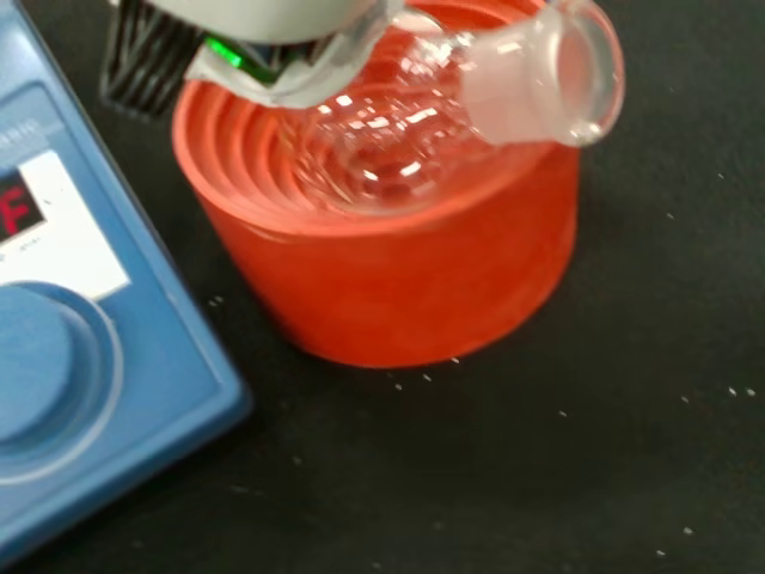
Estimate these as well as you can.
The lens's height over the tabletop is six inches.
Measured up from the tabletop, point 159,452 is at one inch.
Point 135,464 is one inch above the tabletop.
